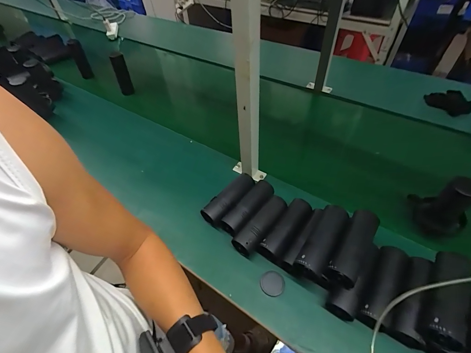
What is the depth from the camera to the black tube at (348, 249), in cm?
50.2
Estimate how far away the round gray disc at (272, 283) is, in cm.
53.6
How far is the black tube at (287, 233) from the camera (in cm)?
58.6
